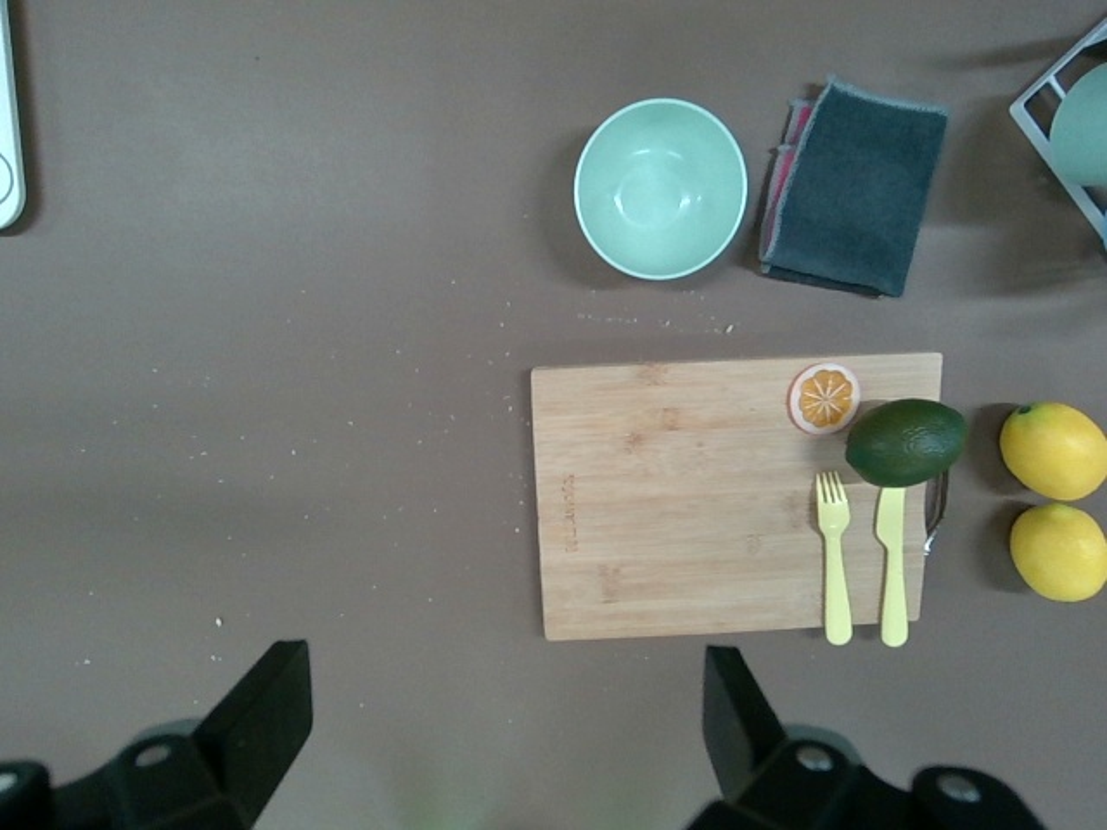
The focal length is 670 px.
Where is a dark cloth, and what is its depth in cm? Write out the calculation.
Location: (858, 185)
Edge pixels: (822, 285), (873, 95)
Apparent span = √((873 − 822)² + (285 − 95)²) = 197 px
Physical span ≈ 14.1 cm
Depth = focal length × physical span / apparent span = 670 × 14.1 / 197 = 48.0 cm
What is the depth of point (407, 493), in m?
0.563
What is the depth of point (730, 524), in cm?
55.8
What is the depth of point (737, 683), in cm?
12.8
